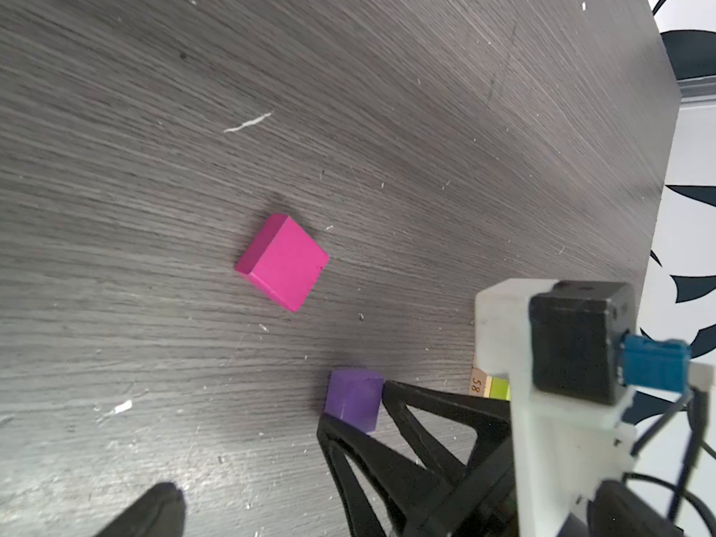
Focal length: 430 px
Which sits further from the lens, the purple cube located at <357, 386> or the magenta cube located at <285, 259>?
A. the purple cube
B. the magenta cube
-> A
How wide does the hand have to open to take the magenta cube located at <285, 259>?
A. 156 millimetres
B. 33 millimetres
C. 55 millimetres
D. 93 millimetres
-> B
